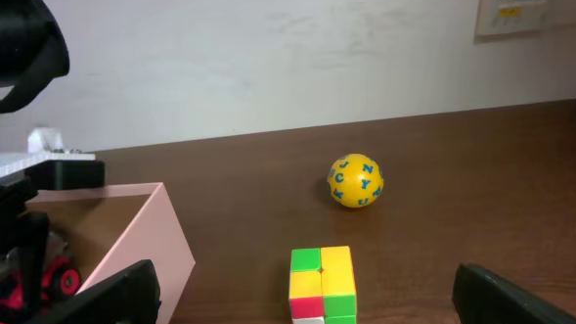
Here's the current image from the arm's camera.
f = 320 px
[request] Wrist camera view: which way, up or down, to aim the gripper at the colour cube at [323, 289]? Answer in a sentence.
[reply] From the wrist cam's viewpoint, getting the tool on the colour cube at [323, 289] means going down.
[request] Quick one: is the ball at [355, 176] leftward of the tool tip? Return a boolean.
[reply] false
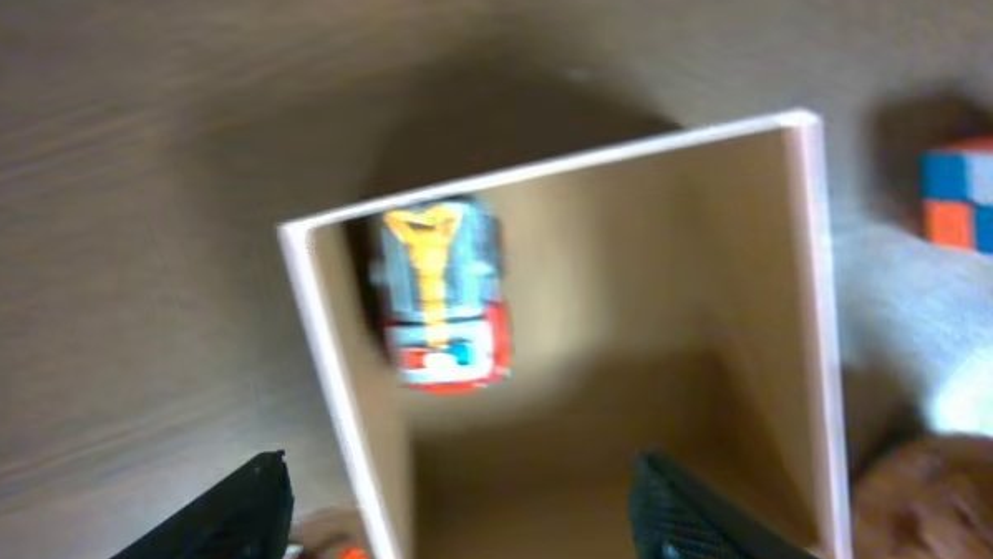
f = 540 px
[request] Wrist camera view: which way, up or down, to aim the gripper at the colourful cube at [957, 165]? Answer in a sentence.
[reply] From the wrist cam's viewpoint, getting the tool on the colourful cube at [957, 165] means going up.
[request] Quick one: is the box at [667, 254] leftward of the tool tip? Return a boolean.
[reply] false
